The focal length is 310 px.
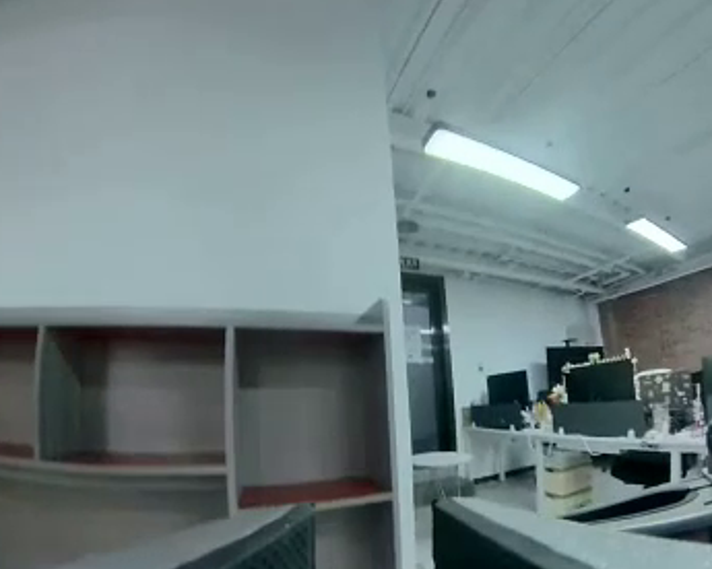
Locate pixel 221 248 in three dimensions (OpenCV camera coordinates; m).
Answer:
(-0.279, -0.082, 0.637)

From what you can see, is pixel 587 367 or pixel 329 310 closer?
pixel 329 310

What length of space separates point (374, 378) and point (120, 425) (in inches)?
19.04

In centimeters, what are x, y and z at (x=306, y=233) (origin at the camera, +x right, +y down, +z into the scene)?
(-11.0, -11.4, 70.4)

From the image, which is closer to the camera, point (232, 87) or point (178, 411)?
point (178, 411)

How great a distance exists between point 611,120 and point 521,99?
0.733 metres

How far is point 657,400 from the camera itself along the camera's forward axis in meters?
1.471

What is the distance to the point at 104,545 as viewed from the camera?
35.8cm

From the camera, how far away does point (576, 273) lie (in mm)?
4097

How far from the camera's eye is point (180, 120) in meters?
0.720

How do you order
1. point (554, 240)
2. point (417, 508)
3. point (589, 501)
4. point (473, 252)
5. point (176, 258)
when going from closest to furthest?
point (176, 258) < point (589, 501) < point (417, 508) < point (554, 240) < point (473, 252)

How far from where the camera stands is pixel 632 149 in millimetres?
1986

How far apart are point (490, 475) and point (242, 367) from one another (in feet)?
13.405

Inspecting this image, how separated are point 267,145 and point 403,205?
205.3 centimetres

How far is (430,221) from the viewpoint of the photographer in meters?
3.017

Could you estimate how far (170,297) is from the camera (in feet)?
1.876

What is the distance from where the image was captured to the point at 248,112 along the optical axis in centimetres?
78.4

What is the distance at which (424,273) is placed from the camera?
13.701 ft

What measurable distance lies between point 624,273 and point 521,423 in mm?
3317

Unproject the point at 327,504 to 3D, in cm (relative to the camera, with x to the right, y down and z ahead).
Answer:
(-4.8, 33.3, 40.0)

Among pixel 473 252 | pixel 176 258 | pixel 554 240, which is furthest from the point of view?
pixel 473 252

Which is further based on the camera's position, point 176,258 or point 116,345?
point 176,258

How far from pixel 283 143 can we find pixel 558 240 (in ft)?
11.880
